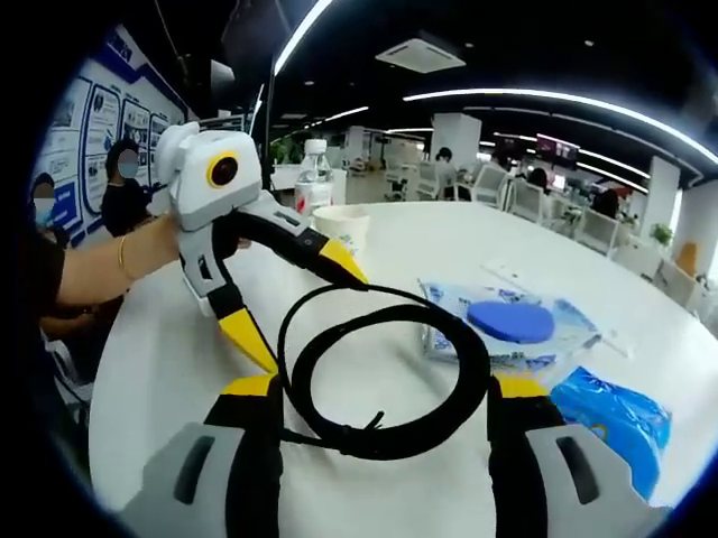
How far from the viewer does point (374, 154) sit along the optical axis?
15.898 ft

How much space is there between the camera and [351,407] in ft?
0.491

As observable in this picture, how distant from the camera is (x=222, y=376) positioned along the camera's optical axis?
151 millimetres

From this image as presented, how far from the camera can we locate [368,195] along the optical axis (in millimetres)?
4228

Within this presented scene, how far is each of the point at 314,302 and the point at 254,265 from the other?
141 millimetres

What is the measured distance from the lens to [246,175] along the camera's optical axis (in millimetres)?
137

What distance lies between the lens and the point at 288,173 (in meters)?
1.757

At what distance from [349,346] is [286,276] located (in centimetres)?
15.2

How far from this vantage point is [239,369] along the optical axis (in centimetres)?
16.3

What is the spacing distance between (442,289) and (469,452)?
0.175m

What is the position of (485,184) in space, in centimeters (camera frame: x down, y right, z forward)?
(-102.2, 119.3, 239.9)

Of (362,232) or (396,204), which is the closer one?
(362,232)

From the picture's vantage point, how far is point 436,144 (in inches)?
167.16

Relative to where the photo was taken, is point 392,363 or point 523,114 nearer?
point 392,363

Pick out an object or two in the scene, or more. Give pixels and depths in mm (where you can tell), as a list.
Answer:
- paper cup (342, 224): 260 mm
- blue packet (611, 415)
- water bottle (314, 179)

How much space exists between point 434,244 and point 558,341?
30.1 centimetres

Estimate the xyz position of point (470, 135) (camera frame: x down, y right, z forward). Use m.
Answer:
(-2.757, 1.782, 3.899)

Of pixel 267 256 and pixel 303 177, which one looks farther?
pixel 267 256
